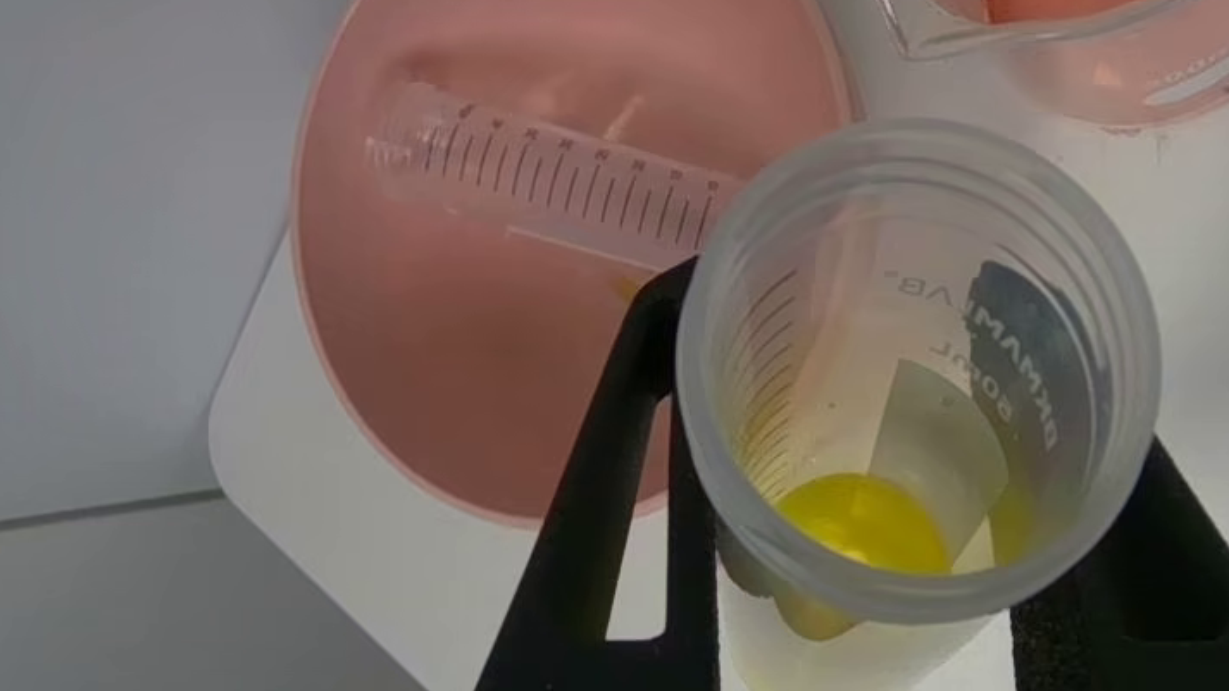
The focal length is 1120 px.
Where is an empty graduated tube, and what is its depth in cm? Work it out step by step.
Position in the image: (555, 178)
Opposite edges: (531, 237), (563, 129)
Size in pixels = √((563 - 531)² + (237 - 129)²) = 113 px
True size ≈ 2.8 cm
Distance = focal length × true size / size in pixels = 1120 × 2.8 / 113 = 27.8 cm
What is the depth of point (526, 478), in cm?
27.1
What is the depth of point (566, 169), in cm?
27.3
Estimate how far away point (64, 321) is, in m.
0.329
